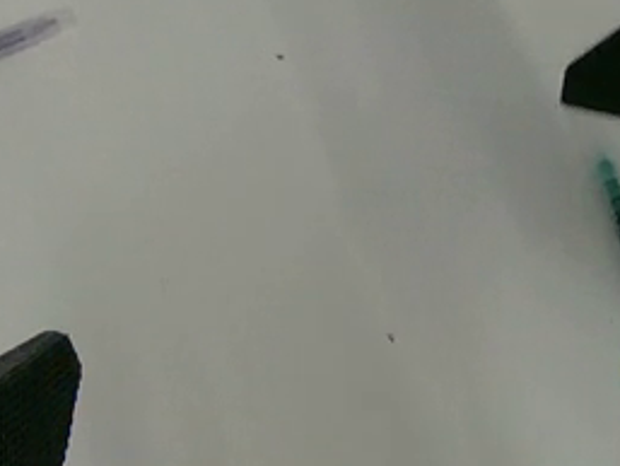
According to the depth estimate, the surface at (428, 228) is 0.395 meters from the camera.
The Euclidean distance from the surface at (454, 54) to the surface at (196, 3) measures 0.121 meters.
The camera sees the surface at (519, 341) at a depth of 0.378 meters.
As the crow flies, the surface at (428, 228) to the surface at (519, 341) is 0.060 meters.
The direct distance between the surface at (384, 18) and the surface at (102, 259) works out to 0.176 meters.
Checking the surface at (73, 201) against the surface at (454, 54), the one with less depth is the surface at (73, 201).
